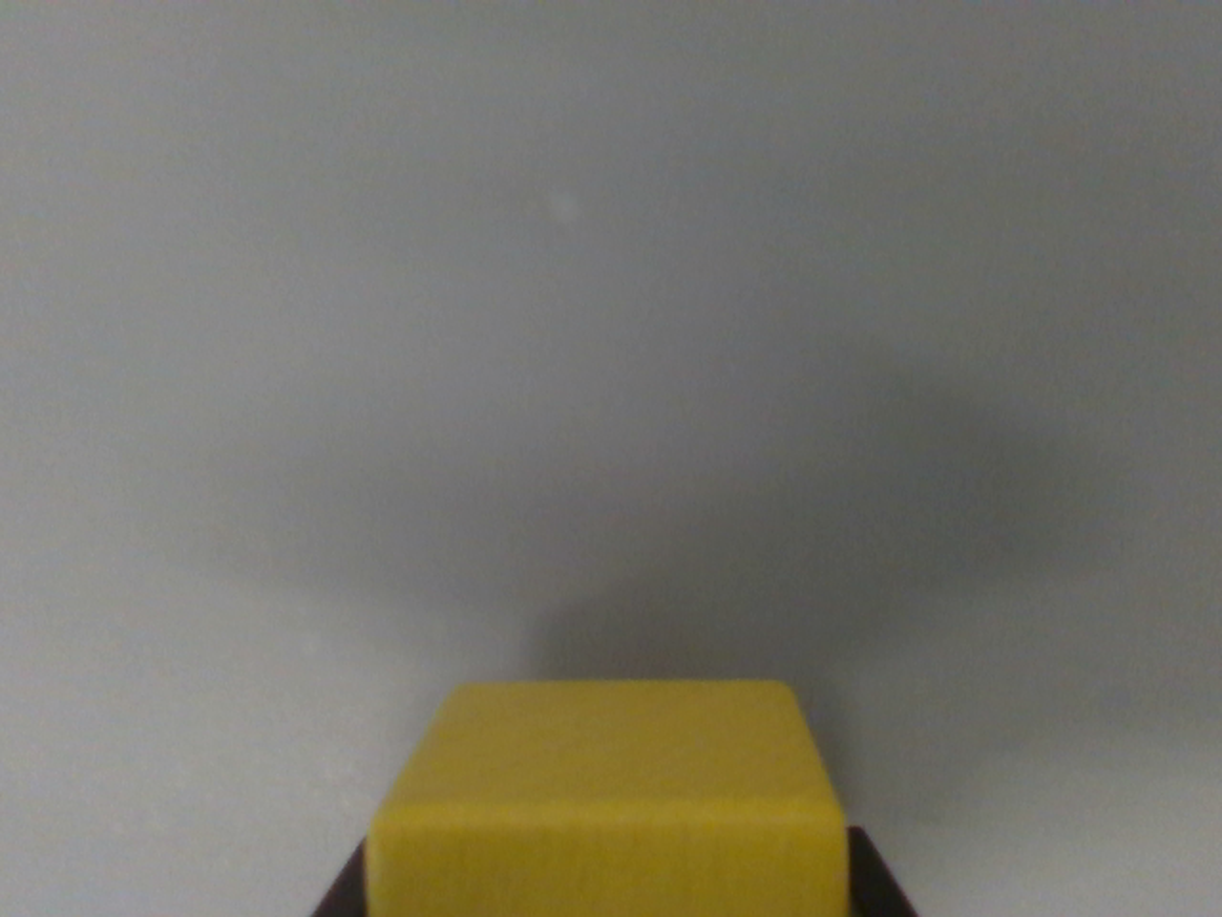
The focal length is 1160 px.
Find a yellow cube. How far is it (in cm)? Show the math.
Pixel: (548, 797)
Edge pixels: (388, 798), (835, 798)
Size in the image = 835 - 388 = 447 px
Real size: about 4.1 cm
Distance = focal length * real size / size in the image = 1160 * 4.1 / 447 = 10.6 cm
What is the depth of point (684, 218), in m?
0.163
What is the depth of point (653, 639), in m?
0.167
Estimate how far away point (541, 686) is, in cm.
14.7
